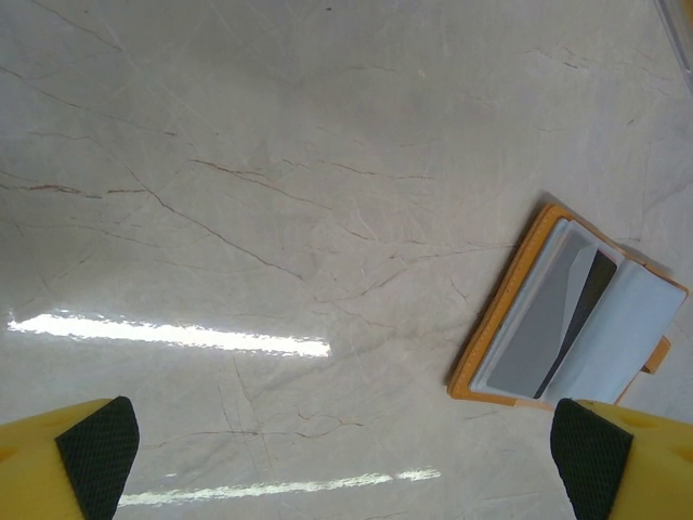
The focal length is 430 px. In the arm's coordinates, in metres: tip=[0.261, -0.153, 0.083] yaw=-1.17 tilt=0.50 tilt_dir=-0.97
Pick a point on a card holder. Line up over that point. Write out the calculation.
Card holder: pixel (569, 319)
Spot straight below the gripper: (249, 303)
Error right in the picture ≈ 0.164 m
Error up in the picture ≈ -0.042 m
Picture right, in the arm's axes = (cos(yaw), sin(yaw)) = (cos(-1.17), sin(-1.17)) = (0.390, -0.921)
Picture up, in the arm's axes = (-sin(yaw), cos(yaw)) = (0.921, 0.390)
Move = error right · picture right + error up · picture up = 0.164 · (0.390, -0.921) + (-0.042) · (0.921, 0.390) = (0.025, -0.167) m
Goal = tip + move = (0.261, -0.153) + (0.025, -0.167) = (0.286, -0.320) m
Length of the move = √(0.025² + (-0.167)²) = 0.169 m
Lined up to begin with (within 0.02 m)? 0.169 ≥ 0.02, so no
